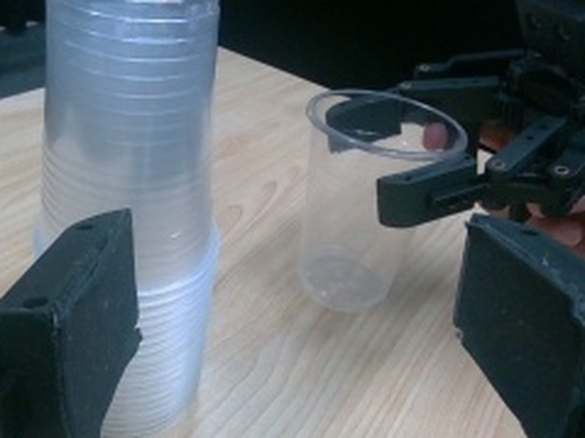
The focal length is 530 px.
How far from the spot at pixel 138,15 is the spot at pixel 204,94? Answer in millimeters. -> Approximately 33 mm
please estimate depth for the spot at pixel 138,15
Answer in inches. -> Approximately 6 in
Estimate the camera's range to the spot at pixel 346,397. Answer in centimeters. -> Approximately 27 cm
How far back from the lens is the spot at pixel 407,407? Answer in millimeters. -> Approximately 277 mm
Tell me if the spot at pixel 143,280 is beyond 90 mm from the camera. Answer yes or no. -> Yes
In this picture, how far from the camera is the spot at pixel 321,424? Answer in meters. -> Approximately 0.26 m
